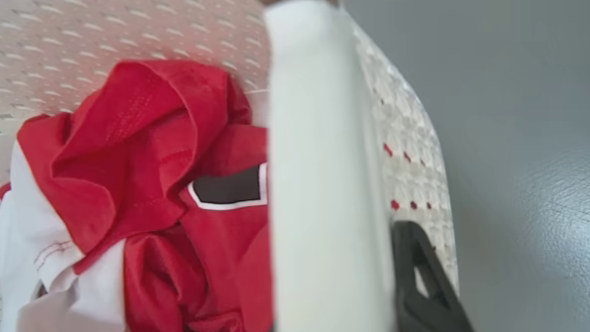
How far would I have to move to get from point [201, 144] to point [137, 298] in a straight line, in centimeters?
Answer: 6.8
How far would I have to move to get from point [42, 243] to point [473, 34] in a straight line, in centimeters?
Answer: 25.7
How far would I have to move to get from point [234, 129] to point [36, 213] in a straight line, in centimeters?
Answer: 9.9
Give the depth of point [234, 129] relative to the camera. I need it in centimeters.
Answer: 20.9
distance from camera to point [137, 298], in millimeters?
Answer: 200
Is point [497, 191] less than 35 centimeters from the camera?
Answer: yep
